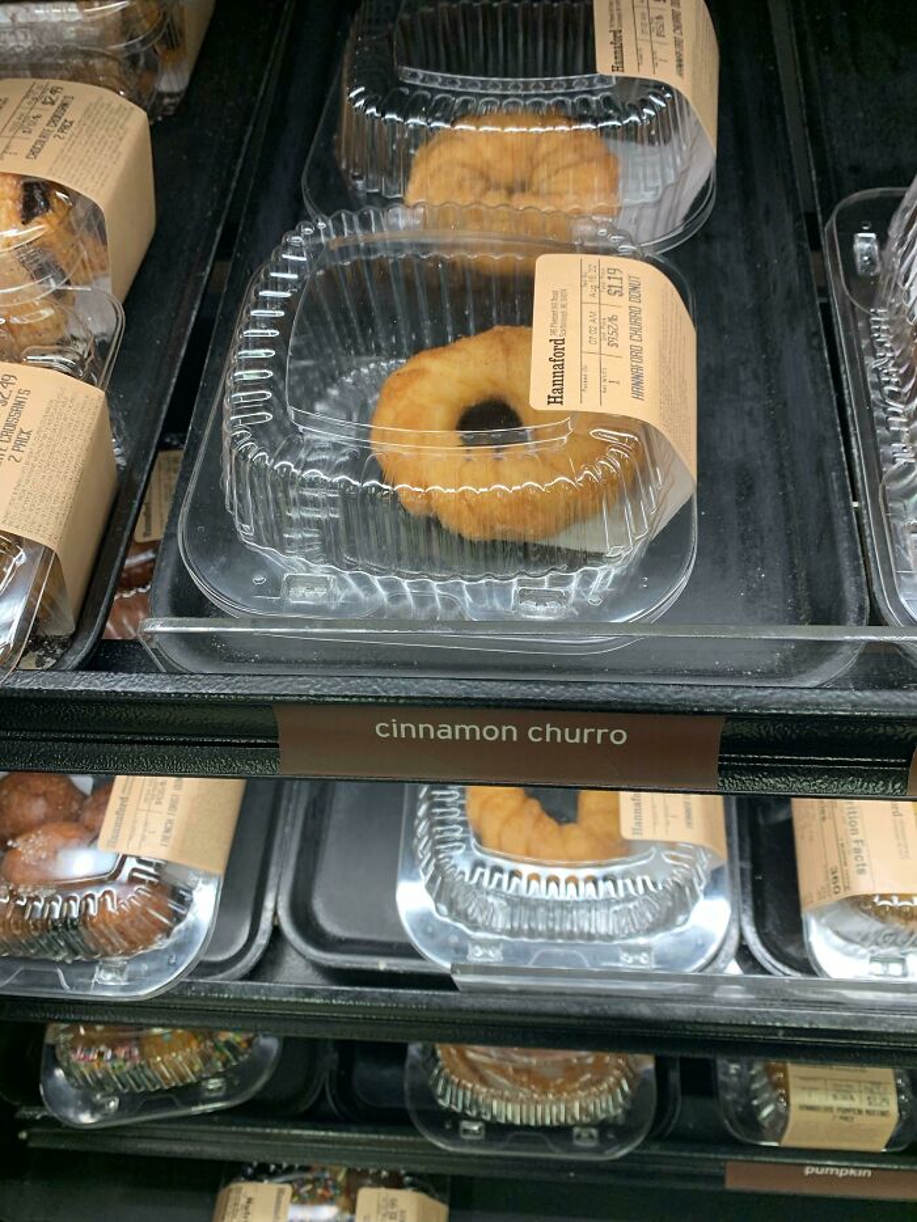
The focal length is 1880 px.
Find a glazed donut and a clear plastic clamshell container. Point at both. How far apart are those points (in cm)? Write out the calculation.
Glazed donut: pixel (486, 470), depth: about 57.7 cm
Clear plastic clamshell container: pixel (423, 448), depth: about 58.2 cm
Offset in the image plane: about 2.1 cm
Depth offset = 58.2 - 57.7 = 0.5 cm
Distance = sqrt(offset in the image plane^2 + depth offset^2) = sqrt(2.1^2 + 0.5^2) = 2.2 cm
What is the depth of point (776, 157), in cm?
70.8
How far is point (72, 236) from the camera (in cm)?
64.9
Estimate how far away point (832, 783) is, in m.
0.539
